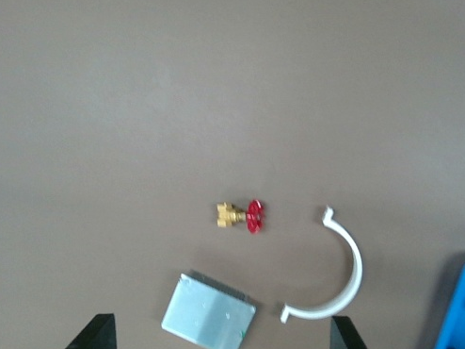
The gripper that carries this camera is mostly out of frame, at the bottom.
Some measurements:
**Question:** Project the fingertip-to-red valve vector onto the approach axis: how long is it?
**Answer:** 39.2cm.

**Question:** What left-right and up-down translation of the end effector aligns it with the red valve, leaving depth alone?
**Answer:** Right by 2.3cm, up by 0.2cm.

